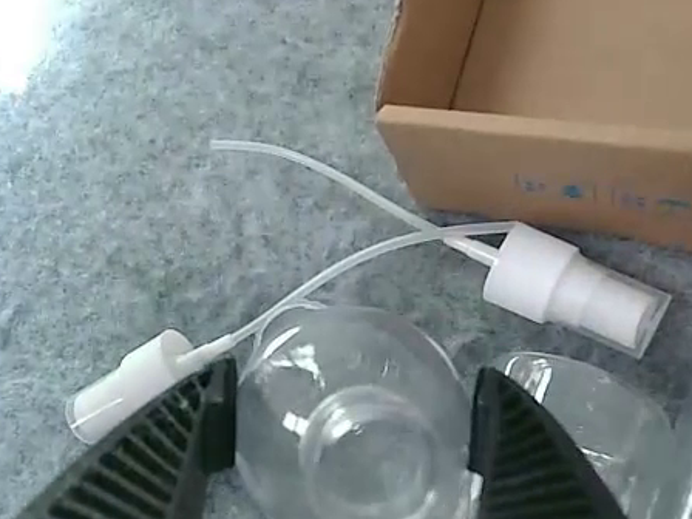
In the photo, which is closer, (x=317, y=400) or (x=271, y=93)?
(x=317, y=400)

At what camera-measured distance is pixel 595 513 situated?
93 millimetres

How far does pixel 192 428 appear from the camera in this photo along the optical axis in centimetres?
11.1

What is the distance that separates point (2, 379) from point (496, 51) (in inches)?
8.17

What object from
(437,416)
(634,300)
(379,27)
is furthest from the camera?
(379,27)

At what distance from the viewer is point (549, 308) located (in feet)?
0.596

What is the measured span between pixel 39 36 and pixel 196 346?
0.182m

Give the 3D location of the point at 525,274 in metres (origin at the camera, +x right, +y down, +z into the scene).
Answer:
(0.047, 0.004, 0.184)

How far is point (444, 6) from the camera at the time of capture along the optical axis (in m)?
0.204

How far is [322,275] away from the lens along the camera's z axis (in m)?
0.221

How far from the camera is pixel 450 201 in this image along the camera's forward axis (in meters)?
0.206

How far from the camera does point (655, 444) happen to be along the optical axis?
175 millimetres

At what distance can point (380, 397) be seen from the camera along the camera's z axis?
0.407 ft

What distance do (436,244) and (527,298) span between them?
38 mm

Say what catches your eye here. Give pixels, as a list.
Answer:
- clear bottle (352,442)

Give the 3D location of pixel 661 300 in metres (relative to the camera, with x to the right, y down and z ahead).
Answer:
(0.080, 0.010, 0.181)

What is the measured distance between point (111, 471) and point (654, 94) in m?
0.183
